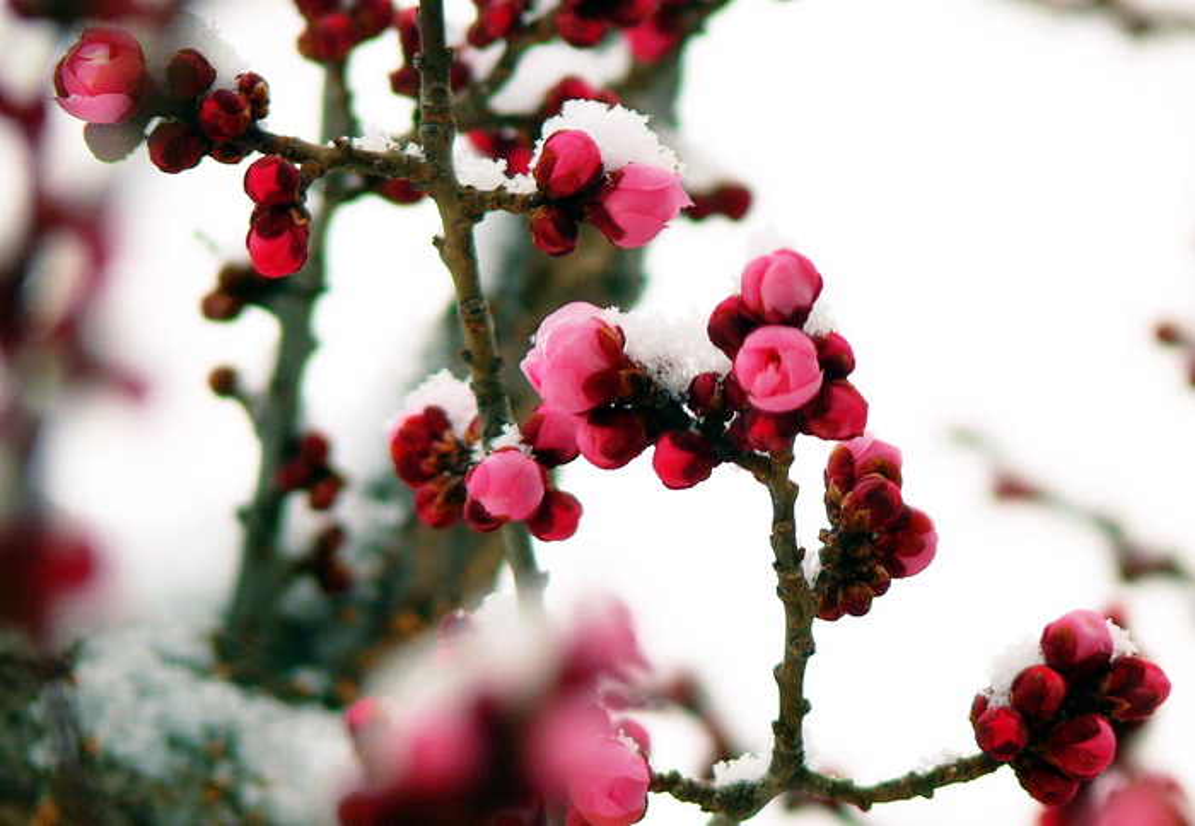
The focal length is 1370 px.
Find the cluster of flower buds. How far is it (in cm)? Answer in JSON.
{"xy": [144, 98], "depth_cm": 17.0}
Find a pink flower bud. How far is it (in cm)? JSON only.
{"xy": [576, 359], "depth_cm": 16.5}
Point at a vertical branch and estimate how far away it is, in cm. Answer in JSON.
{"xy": [792, 620], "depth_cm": 17.4}
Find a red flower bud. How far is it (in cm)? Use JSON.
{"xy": [1081, 746], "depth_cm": 17.6}
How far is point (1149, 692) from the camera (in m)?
0.179
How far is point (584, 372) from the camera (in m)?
0.165
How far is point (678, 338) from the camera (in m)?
0.173
